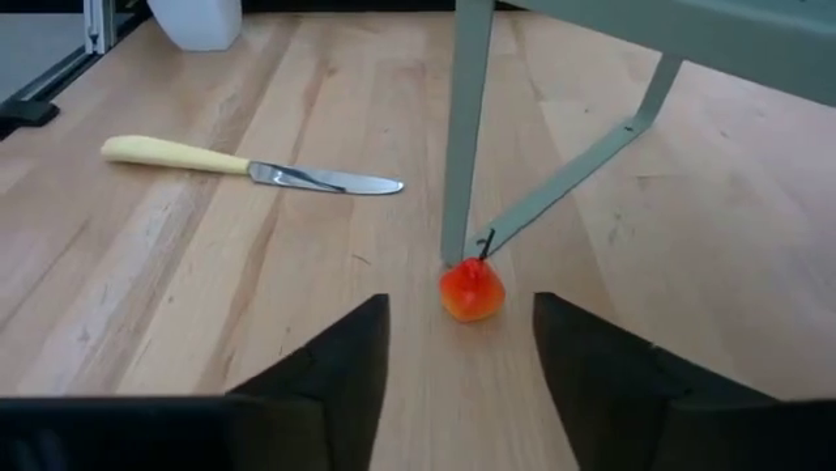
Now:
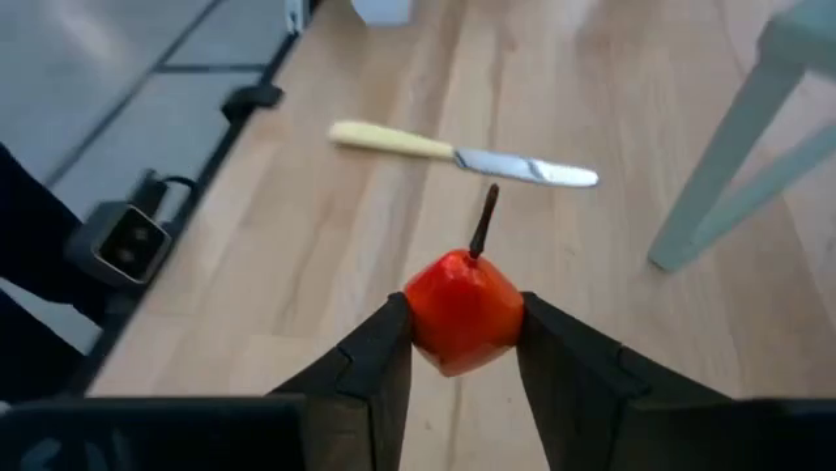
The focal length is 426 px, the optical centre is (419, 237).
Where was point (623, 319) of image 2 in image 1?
[413, 328]
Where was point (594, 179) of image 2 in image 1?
[397, 187]
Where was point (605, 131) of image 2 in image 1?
[413, 143]
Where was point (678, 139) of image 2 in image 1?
[482, 149]
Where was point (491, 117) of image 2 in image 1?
[299, 132]
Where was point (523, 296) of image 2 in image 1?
on the gripper
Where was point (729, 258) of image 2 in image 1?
[524, 255]
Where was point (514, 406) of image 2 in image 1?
hidden
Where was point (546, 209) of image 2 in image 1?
[343, 219]
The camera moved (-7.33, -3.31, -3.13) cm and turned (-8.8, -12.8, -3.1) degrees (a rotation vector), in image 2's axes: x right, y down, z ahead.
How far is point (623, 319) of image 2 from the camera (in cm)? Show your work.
Match in image 1: (413, 328)
Lens distortion: small
With the camera's turn undone = (413, 328) rotated by (8.8, 12.8, 3.1) degrees = (506, 264)
Disparity in x = 506 - 623 = -117 px
Pixels from centre = 506 - 419 = 87 px
Depth = (focal length * move right - pixels from centre * move ahead) / disparity = (426 * (-7.33) - 87 * (-3.13)) / (-117) = (-3122.58 - (-272.31)) / (-117) = -2850.27 / (-117) = 24.4 cm
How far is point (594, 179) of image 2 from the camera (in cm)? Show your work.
Match in image 1: (397, 187)
Lens distortion: small
With the camera's turn undone = (397, 187) rotated by (8.8, 12.8, 3.1) degrees = (499, 119)
Disparity in x = 499 - 594 = -95 px
Pixels from centre = 499 - 419 = 80 px
Depth = (focal length * move right - pixels from centre * move ahead) / disparity = (426 * (-7.33) - 80 * (-3.13)) / (-95) = (-3122.58 - (-250.4)) / (-95) = -2872.18 / (-95) = 30.2 cm
